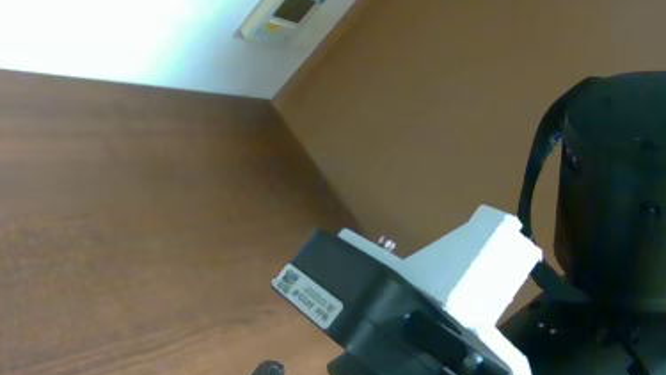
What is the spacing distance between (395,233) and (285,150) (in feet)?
0.867

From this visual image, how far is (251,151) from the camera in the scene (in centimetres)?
101.7

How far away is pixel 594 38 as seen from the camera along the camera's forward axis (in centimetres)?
90.8

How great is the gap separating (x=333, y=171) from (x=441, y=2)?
0.375m

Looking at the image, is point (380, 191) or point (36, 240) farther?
point (380, 191)

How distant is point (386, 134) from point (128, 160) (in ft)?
1.625

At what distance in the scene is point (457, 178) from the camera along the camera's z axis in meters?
1.025

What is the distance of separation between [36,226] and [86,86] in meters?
0.286

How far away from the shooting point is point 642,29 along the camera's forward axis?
2.864 ft

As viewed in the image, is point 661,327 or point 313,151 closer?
point 661,327

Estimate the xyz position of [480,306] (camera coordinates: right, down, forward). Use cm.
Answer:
(3.8, 3.1, 15.0)

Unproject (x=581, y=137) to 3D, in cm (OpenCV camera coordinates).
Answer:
(7.7, -1.5, 18.0)

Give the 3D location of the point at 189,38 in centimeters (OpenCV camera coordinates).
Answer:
(-22.3, -23.1, 89.5)

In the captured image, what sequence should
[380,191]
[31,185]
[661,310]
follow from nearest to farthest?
1. [661,310]
2. [31,185]
3. [380,191]

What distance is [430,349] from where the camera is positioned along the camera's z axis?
14.8 centimetres

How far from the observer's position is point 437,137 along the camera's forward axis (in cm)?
104.1

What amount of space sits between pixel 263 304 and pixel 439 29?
584mm

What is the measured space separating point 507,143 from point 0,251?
2.498 ft

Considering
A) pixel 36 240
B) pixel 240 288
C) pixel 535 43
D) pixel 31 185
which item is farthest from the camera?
pixel 535 43

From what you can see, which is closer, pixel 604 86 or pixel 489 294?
pixel 489 294

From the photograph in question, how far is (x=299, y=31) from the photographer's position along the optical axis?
1.066 m

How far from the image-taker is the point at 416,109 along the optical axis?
106.2cm

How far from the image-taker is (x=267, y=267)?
83.3 centimetres
